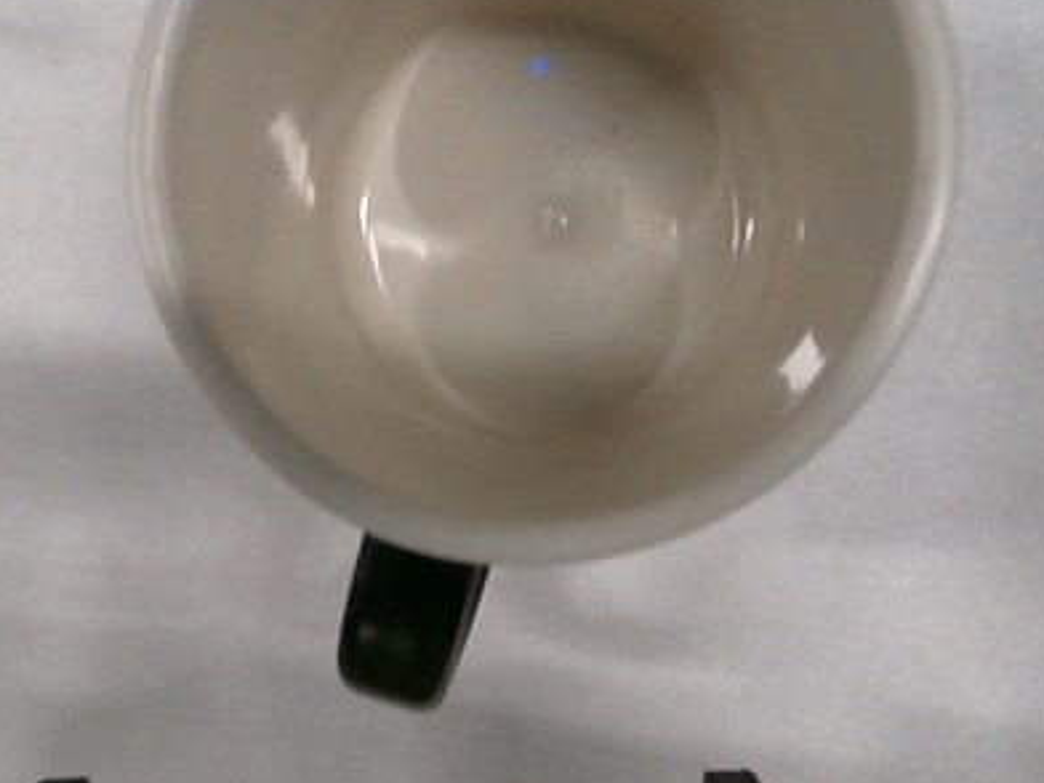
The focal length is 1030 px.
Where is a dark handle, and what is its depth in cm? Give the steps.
Position in the image: (414, 603)
Opposite edges: (346, 609), (465, 641)
Size in pixels = sqrt((465 - 346)^2 + (641 - 609)^2) = 123 px
Physical size: about 1.9 cm
Distance from the camera = focal length * physical size / size in pixels = 1030 * 1.9 / 123 = 15.9 cm
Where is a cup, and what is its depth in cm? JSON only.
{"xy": [549, 89], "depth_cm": 19.7}
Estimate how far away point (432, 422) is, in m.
0.19
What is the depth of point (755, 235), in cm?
19.2
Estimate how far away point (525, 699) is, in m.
0.20
